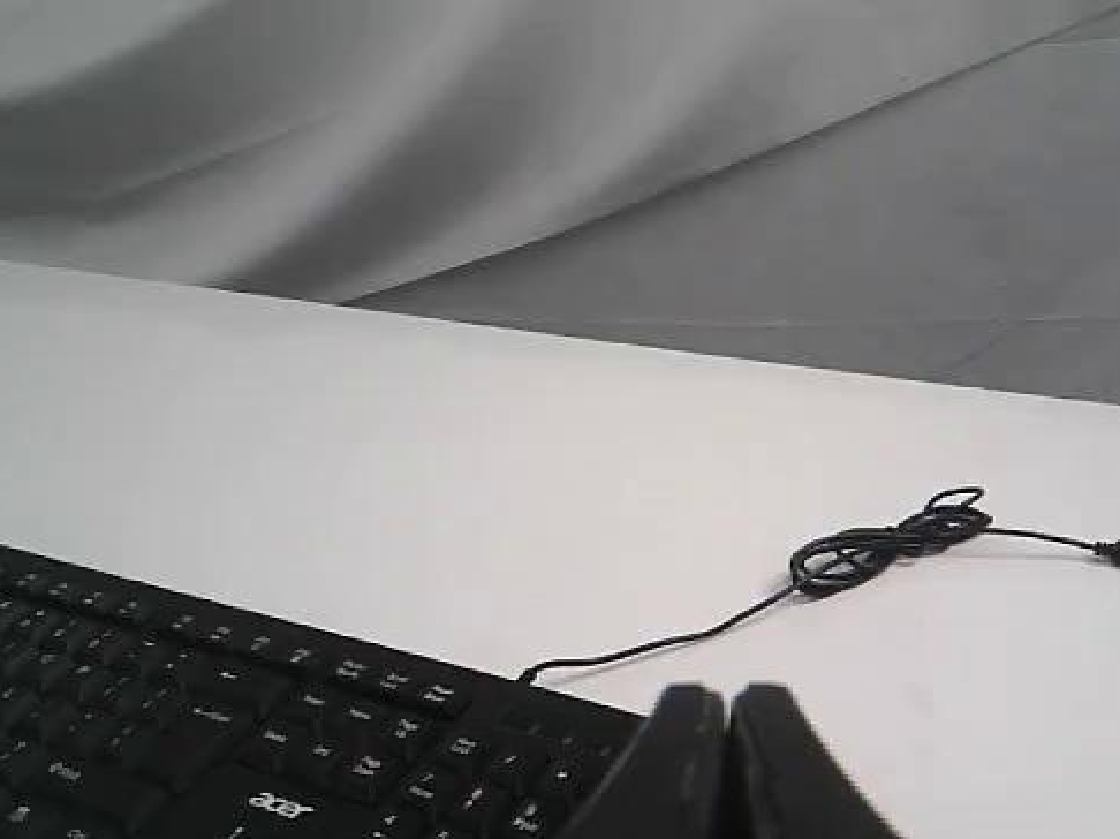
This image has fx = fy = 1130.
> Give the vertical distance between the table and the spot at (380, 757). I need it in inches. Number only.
0.9
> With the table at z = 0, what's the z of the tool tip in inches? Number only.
7.1
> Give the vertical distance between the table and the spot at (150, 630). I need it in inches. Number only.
0.8
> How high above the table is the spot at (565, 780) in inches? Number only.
1.0
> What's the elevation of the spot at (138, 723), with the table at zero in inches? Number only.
0.8
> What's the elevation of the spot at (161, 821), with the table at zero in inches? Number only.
0.8
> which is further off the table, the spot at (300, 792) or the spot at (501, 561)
spot at (300, 792)
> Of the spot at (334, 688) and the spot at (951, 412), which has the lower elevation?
spot at (951, 412)
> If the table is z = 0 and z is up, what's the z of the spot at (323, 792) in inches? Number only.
0.9
